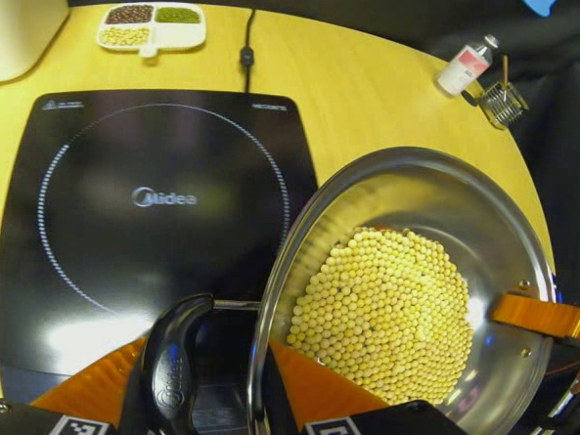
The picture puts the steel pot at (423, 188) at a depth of 20.3 cm.
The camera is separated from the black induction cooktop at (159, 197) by 21.8 cm.
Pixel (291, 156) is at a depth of 27.9 cm.
